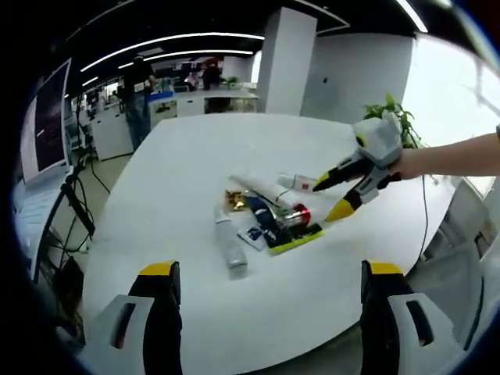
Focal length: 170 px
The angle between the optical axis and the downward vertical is 53 deg.
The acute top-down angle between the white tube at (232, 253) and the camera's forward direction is 20 deg.
